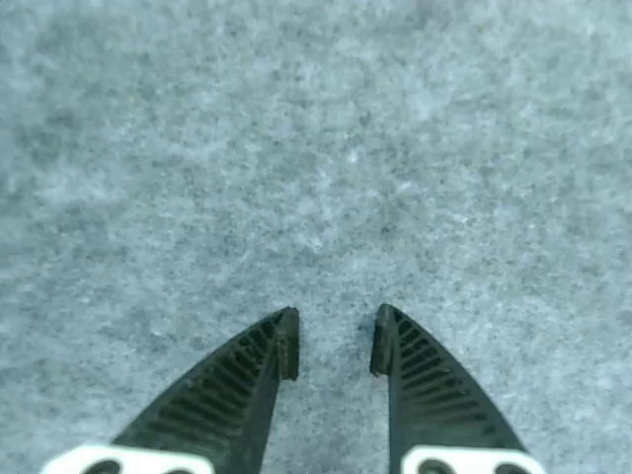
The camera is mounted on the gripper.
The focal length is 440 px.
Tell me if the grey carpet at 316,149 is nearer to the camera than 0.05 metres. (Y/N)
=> N
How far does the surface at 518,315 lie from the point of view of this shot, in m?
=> Roughly 0.128 metres from the viewpoint.
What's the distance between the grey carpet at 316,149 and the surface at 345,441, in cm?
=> Just about 8.2 centimetres.
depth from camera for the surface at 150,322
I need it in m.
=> Its depth is about 0.118 metres.
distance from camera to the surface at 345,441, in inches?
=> Its depth is about 5.0 inches.
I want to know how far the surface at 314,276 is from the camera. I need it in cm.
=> Looks like 12.0 centimetres.
